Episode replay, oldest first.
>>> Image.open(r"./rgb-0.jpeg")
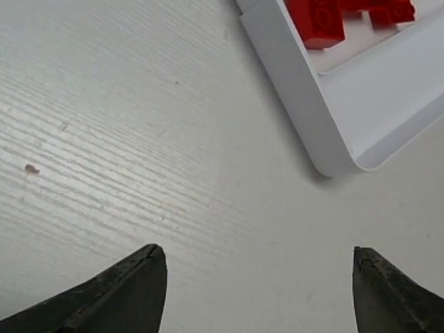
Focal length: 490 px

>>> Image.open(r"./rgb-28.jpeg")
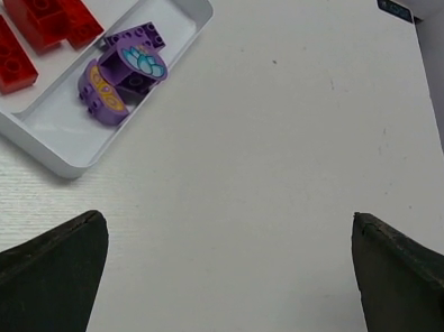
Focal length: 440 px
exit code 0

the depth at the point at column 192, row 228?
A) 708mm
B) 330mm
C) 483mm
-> C) 483mm
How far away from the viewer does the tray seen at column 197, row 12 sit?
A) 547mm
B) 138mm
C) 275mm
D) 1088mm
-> A) 547mm
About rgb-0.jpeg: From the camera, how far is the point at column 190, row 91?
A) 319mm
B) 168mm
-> A) 319mm
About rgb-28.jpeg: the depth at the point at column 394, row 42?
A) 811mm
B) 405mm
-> A) 811mm
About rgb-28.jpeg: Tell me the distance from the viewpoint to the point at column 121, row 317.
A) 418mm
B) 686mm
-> A) 418mm
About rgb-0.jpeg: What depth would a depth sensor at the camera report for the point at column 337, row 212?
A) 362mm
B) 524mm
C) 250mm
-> A) 362mm
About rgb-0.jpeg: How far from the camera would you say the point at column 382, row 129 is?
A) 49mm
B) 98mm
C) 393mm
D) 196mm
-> C) 393mm
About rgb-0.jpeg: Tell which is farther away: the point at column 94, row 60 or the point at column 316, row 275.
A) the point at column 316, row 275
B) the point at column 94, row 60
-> A) the point at column 316, row 275
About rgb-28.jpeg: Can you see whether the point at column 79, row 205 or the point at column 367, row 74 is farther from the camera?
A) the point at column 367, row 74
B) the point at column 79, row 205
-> A) the point at column 367, row 74
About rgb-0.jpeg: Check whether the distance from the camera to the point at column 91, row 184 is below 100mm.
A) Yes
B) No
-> B) No
